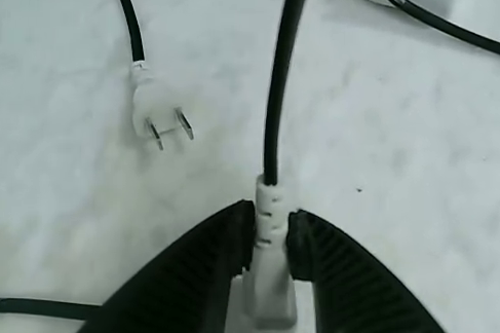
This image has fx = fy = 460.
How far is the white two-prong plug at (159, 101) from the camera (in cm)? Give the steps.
Real size ≈ 2.0 cm
Opposite edges: (133, 113), (176, 94)
Size in pixels = √((176 - 133)² + (113 - 94)²) = 47 px
Distance = focal length × real size / size in pixels = 460 × 2.0 / 47 = 19.6 cm
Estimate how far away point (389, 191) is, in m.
0.178
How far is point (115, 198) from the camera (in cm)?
19.9
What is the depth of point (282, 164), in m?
0.190
